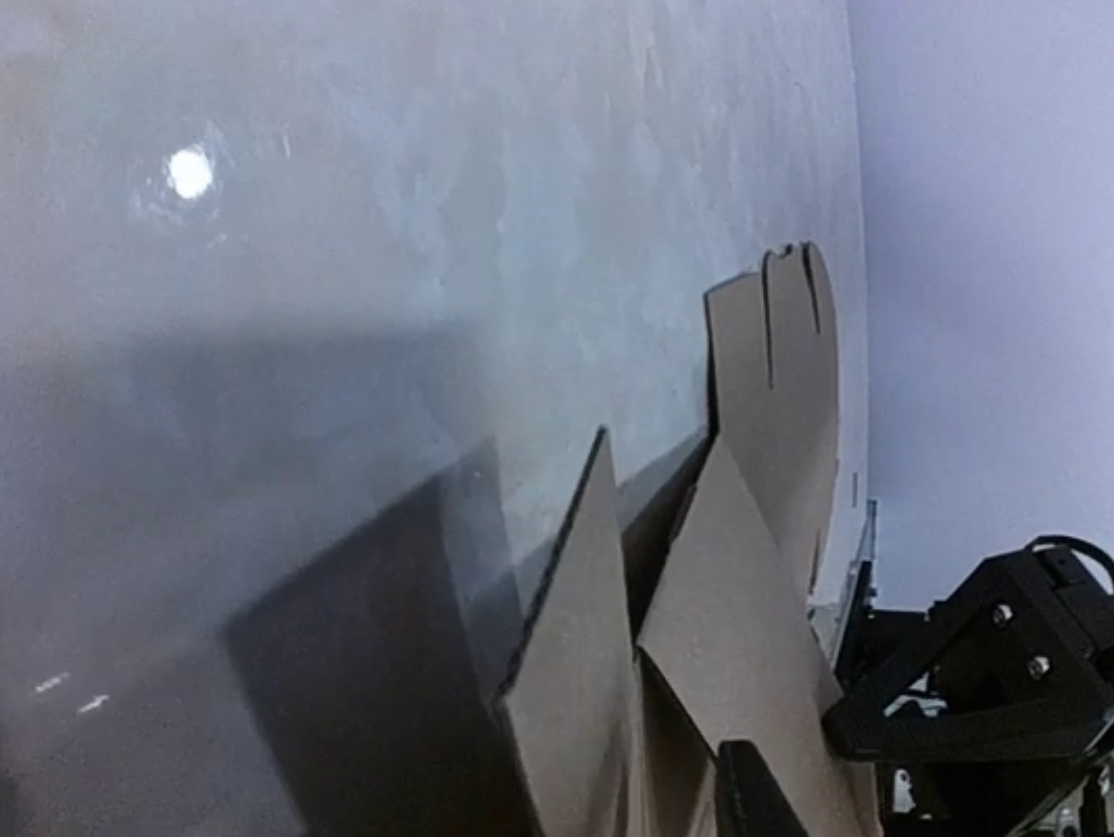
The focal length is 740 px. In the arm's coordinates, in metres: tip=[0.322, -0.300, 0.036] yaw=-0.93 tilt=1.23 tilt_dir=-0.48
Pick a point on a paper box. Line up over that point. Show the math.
Paper box: at (764, 383)
Going straight down, the gripper lands at: (485, 733)
Error right in the image ≈ 0.174 m
Error up in the image ≈ 0.052 m
Image right, in the arm's axes = (cos(yaw), sin(yaw)) = (cos(-0.93), sin(-0.93)) = (0.598, -0.802)
Image up, in the arm's axes = (-sin(yaw), cos(yaw)) = (0.802, 0.598)
Move = error right × image right + error up × image up = 0.174 × (0.598, -0.802) + 0.052 × (0.802, 0.598) = (0.146, -0.108) m
New position = tip + move = (0.322, -0.300) + (0.146, -0.108) = (0.468, -0.408) m
Distance to move = √(0.146² + (-0.108)²) = 0.182 m
Lined up before moving (within 0.02 m)? 0.182 ≥ 0.02, so no
